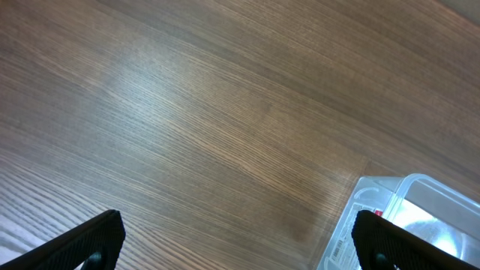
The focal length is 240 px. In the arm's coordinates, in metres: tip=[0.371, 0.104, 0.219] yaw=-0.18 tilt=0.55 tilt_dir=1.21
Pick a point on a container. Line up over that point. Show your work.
Container: pixel (412, 199)
Going straight down, the gripper lands at: (220, 176)
Offset right in the picture ≈ 0.281 m
Offset up in the picture ≈ -0.036 m
Picture right, in the arm's axes = (cos(yaw), sin(yaw)) = (cos(-0.18), sin(-0.18)) = (0.984, -0.179)
Picture up, in the arm's axes = (-sin(yaw), cos(yaw)) = (0.179, 0.984)
Move = offset right × picture right + offset up × picture up = 0.281 × (0.984, -0.179) + (-0.036) × (0.179, 0.984) = (0.270, -0.086) m
Target = tip + move = (0.371, 0.104) + (0.270, -0.086) = (0.641, 0.018) m
Distance to move = √(0.270² + (-0.086)²) = 0.283 m
Lined up already (within 0.02 m)? 0.283 ≥ 0.02, so no
